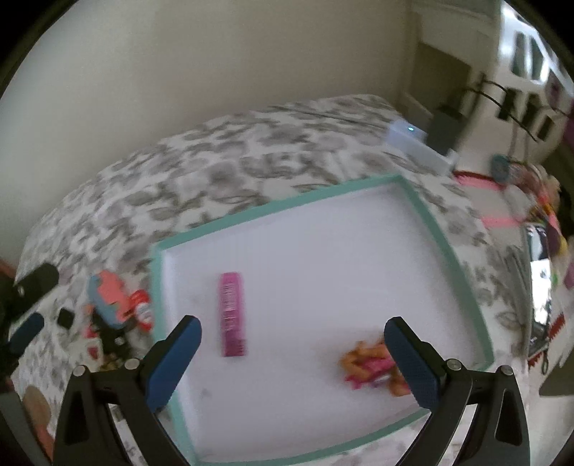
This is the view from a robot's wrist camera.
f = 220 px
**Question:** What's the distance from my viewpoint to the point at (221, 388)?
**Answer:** 7 inches

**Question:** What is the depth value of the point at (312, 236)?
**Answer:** 9 inches

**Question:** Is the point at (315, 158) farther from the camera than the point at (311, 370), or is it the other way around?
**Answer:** The point at (315, 158)

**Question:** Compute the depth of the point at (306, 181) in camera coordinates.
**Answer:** 11 inches

